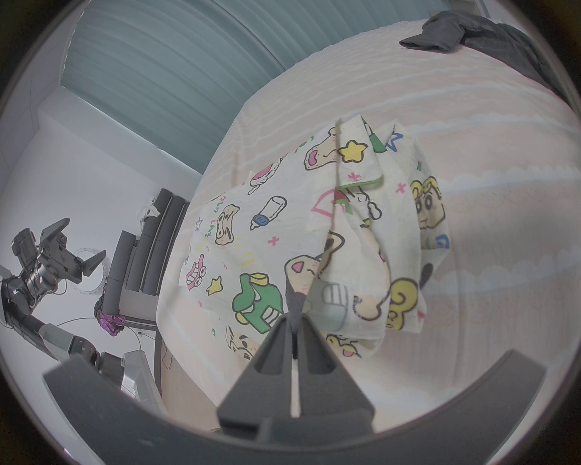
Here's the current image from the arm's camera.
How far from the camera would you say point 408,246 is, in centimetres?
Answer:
about 7.4 centimetres
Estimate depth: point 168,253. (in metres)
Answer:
about 1.465 metres
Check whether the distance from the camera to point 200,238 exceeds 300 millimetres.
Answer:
no
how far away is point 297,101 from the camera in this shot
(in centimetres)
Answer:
about 33.1 centimetres
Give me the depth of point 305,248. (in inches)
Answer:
about 3.6 inches
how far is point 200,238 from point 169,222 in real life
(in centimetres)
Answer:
about 186.6 centimetres
